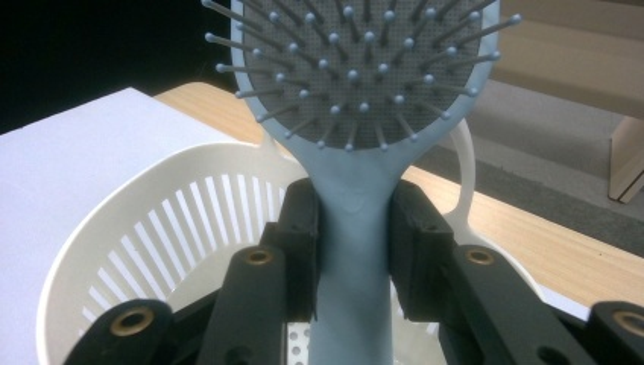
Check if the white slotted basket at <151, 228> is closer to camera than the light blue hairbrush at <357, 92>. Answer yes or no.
No
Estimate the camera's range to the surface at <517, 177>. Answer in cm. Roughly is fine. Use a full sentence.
Measured from the camera, the surface at <517, 177> is 144 cm away.
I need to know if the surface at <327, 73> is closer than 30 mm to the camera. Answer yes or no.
No
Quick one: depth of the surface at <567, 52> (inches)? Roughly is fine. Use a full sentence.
Seen from the camera, the surface at <567, 52> lies at a depth of 48 in.
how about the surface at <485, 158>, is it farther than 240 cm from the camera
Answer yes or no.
No
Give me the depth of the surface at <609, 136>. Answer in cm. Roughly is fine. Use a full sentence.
The z-distance from the camera to the surface at <609, 136> is 175 cm.
